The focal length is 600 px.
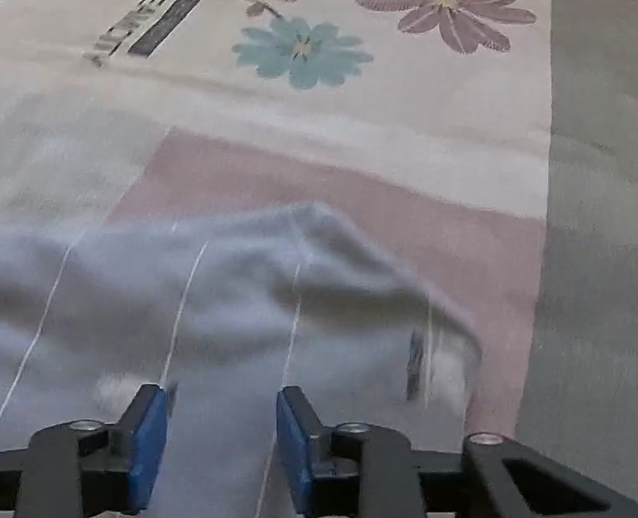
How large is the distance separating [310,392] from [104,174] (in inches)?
5.45

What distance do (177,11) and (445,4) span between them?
0.544ft

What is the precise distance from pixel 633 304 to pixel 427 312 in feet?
0.327

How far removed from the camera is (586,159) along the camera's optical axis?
0.269 meters

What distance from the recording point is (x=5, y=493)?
7.7 cm

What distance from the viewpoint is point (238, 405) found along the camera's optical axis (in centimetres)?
17.8

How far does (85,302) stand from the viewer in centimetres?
18.8

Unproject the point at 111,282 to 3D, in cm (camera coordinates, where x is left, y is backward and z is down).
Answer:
(7.0, -19.3, 0.8)

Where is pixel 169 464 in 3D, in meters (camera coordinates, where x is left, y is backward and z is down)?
(0.044, -0.168, 0.062)

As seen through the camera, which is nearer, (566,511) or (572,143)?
(566,511)

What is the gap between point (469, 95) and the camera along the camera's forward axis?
0.958 feet

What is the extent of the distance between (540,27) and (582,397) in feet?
0.806

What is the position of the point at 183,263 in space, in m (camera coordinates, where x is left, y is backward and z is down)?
(0.046, -0.201, 0.001)

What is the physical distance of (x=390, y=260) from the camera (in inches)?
7.76

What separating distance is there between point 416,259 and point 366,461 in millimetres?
148

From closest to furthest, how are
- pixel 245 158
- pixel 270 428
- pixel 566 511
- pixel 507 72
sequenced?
1. pixel 566 511
2. pixel 270 428
3. pixel 245 158
4. pixel 507 72

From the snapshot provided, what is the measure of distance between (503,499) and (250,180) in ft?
0.637

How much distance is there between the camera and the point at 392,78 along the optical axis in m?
0.297

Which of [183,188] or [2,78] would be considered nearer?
[183,188]

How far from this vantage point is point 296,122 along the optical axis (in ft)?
0.896

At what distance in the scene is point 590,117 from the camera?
28.9 cm

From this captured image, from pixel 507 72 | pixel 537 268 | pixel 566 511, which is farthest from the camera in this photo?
pixel 507 72

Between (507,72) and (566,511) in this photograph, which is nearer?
(566,511)
